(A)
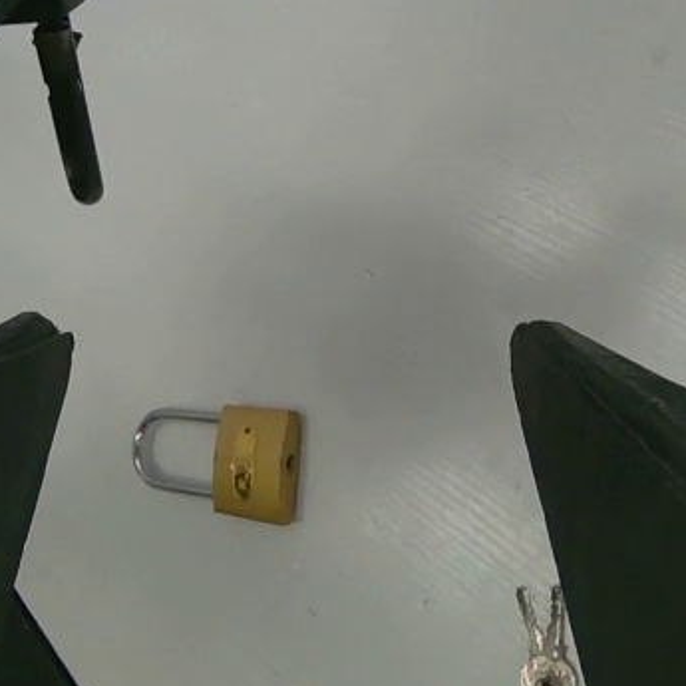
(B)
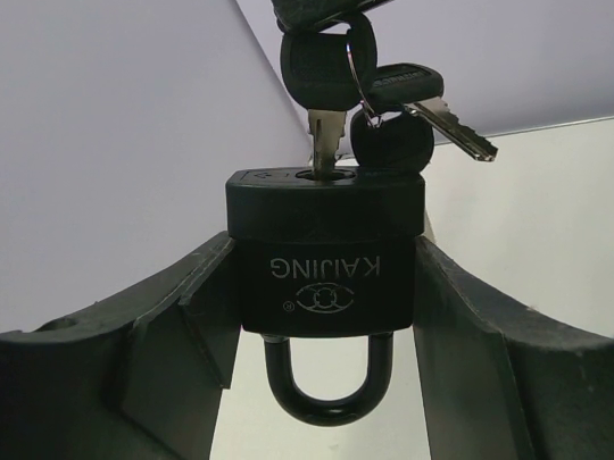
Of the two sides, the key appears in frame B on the right.
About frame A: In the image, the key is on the right.
